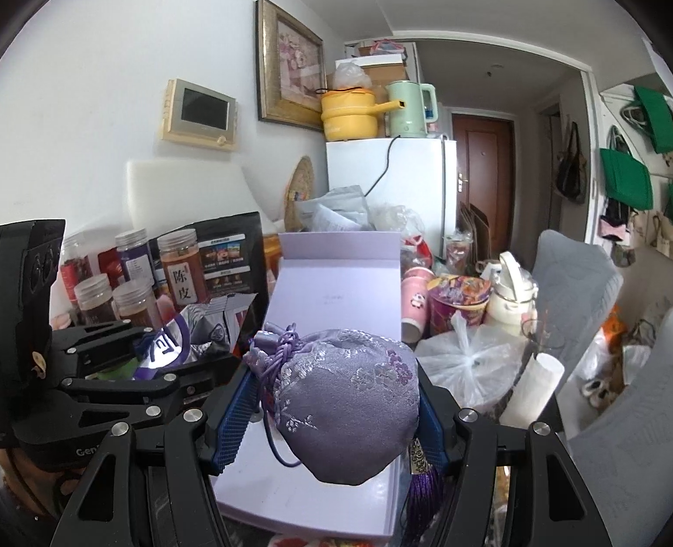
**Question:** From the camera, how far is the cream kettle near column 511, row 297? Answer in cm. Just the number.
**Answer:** 40.7

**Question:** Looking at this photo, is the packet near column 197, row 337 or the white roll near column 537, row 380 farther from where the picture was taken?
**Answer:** white roll

